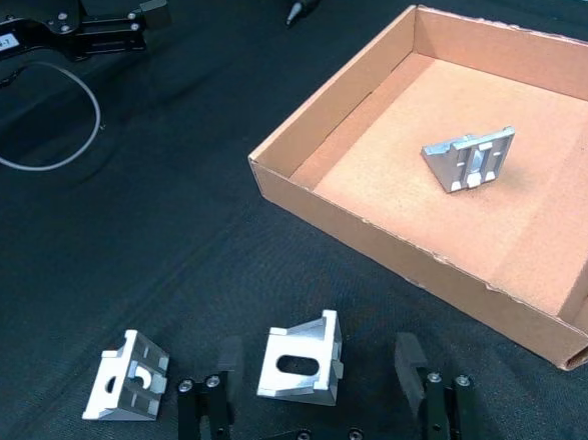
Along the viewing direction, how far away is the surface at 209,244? 26.1 centimeters
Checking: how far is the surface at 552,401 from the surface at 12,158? 42.6 centimeters
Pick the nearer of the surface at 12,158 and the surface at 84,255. the surface at 84,255
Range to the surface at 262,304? 23.1 centimeters
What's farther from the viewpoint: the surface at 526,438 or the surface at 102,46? the surface at 102,46
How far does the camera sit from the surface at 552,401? 18.3 centimeters
